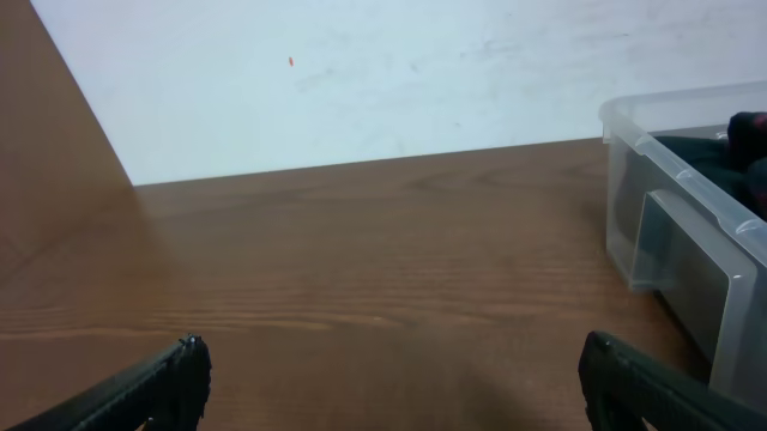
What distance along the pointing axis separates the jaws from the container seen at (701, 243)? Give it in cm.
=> ~11.2 cm
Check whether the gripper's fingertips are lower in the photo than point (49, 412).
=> no
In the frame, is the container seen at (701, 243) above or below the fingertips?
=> above
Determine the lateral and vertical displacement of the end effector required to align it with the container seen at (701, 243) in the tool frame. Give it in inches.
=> 6.8 in right / 1.3 in down
